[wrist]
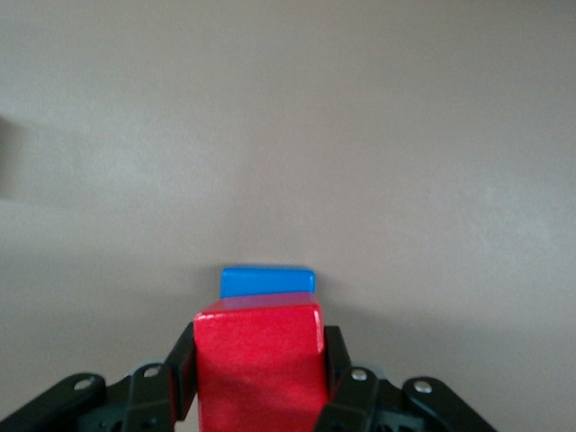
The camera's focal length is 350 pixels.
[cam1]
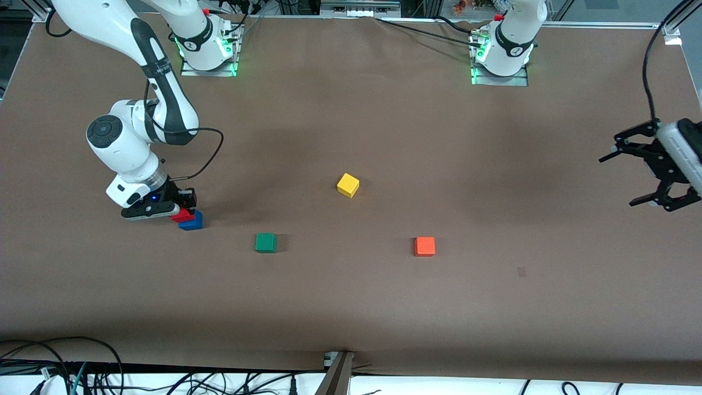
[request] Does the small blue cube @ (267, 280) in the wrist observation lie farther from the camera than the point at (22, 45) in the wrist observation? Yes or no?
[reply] no
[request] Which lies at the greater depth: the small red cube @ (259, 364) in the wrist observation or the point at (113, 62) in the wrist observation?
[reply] the point at (113, 62) in the wrist observation
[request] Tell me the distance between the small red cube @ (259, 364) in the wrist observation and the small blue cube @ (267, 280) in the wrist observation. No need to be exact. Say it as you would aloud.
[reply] fifty-three millimetres
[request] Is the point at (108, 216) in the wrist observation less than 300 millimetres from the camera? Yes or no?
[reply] yes
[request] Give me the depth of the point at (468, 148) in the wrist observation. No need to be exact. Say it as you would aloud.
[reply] two hundred forty-one millimetres
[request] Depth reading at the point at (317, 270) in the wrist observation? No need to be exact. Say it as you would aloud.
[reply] two hundred thirty-two millimetres
